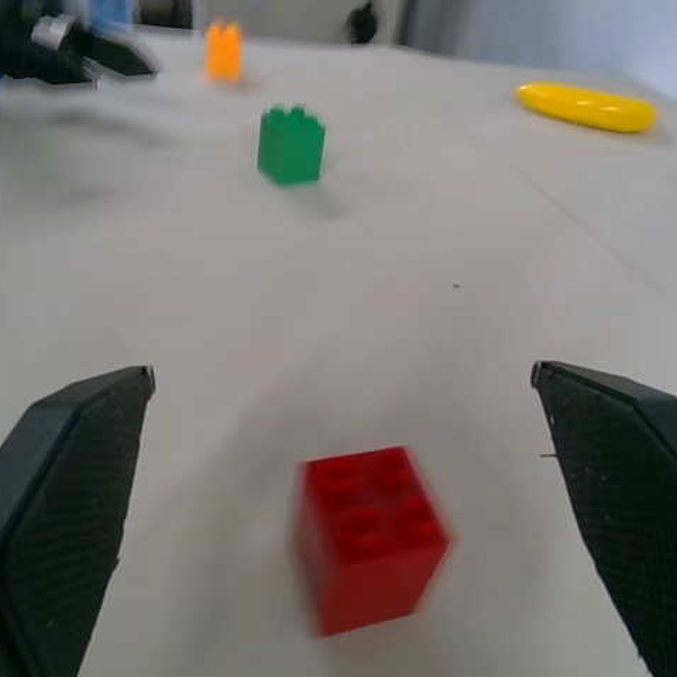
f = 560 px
- Comparing closeness to the camera, which of these claims is a mistake: the green cube at <292, 134> is nearer or the red cube at <371, 536> is nearer?
- The green cube is nearer.
- In a depth map coloured red for near and blue for far, would the red cube at <371, 536> be bluer than the green cube at <292, 134>?
- No.
